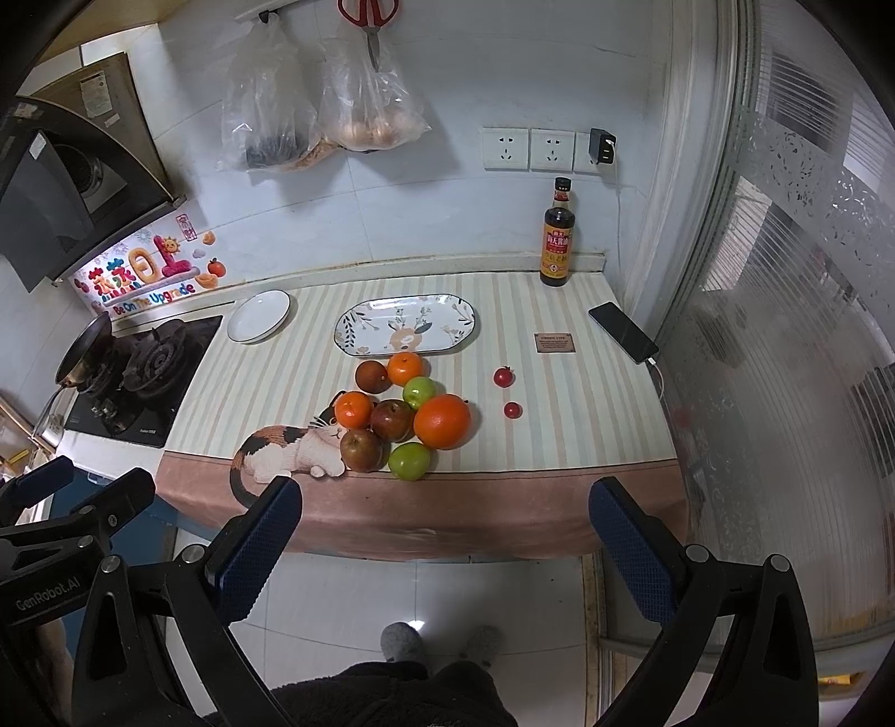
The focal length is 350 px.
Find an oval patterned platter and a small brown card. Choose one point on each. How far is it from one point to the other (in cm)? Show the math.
Oval patterned platter: pixel (405, 324), depth ≈ 68.2 cm
Small brown card: pixel (555, 343), depth ≈ 62.9 cm
Gap in the image plane ≈ 29.0 cm
Depth gap = 68.2 − 62.9 = 5.3 cm
Distance = √(gap in the image plane² + depth gap²) = √(29.0² + 5.3²) = 29.5 cm
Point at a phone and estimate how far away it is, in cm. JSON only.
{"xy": [621, 330], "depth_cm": 62.4}
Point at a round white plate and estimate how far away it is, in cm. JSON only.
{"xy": [259, 315], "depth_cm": 75.5}
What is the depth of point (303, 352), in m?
0.675
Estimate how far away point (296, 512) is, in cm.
10.7
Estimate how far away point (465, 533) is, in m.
0.462
